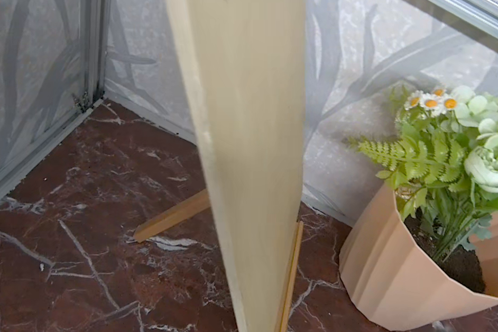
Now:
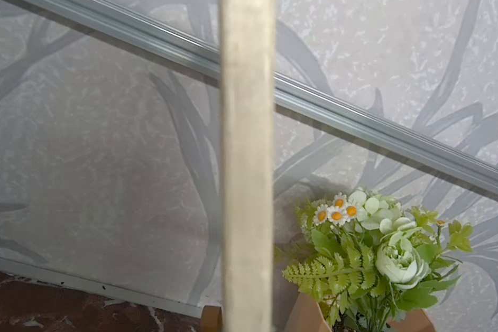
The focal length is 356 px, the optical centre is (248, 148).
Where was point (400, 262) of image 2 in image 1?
[492, 165]
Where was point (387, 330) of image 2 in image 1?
[466, 245]
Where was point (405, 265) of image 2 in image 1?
[497, 169]
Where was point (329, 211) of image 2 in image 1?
[422, 97]
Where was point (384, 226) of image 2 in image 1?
[484, 125]
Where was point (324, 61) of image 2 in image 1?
out of view
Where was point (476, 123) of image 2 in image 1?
out of view
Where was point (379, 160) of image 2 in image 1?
out of view
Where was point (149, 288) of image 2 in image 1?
hidden
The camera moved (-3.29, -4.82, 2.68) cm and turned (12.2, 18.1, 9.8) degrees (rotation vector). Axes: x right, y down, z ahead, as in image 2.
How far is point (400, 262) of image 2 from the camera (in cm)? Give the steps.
Match in image 1: (492, 165)
Lens distortion: small, but non-square pixels can throw off triangulation
Depth by eye ≈ 37.9 cm
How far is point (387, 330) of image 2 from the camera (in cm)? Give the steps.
Match in image 1: (466, 245)
Lens distortion: small, but non-square pixels can throw off triangulation
Depth by eye ≈ 51.1 cm
